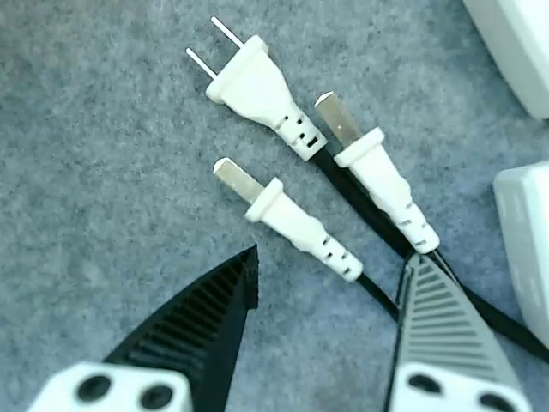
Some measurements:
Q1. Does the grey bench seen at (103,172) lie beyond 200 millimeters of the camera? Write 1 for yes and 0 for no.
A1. 0

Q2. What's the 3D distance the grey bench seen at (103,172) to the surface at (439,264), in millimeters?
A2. approx. 118 millimeters

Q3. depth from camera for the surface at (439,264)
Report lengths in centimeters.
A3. approx. 11.9 centimeters

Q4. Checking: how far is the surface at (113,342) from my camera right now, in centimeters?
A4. approx. 14.2 centimeters

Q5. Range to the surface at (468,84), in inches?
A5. approx. 4.6 inches

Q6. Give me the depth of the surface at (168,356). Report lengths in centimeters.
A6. approx. 8.4 centimeters

